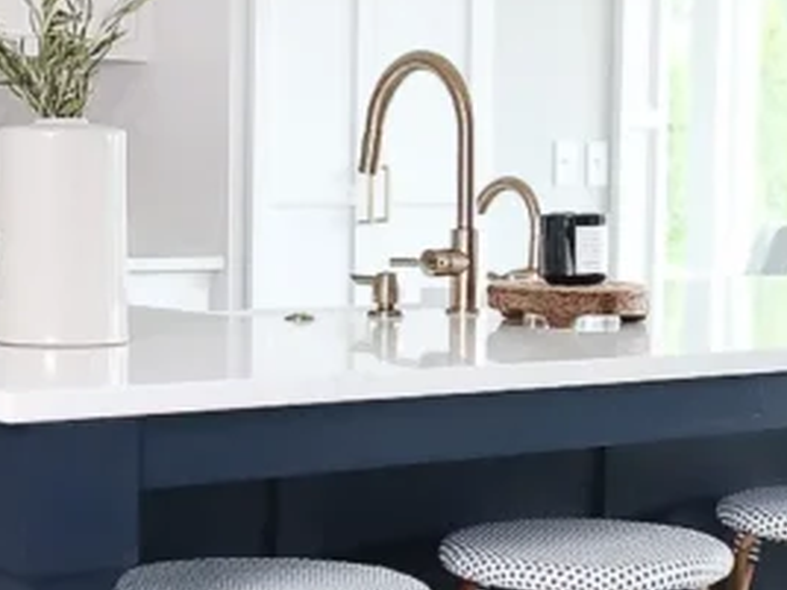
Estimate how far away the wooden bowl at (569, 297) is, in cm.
308.4
